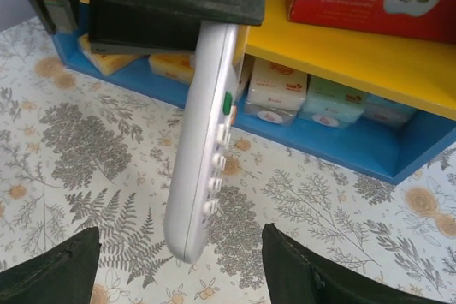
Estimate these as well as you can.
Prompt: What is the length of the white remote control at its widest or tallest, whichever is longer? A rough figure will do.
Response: 10cm

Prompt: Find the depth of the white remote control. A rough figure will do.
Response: 14cm

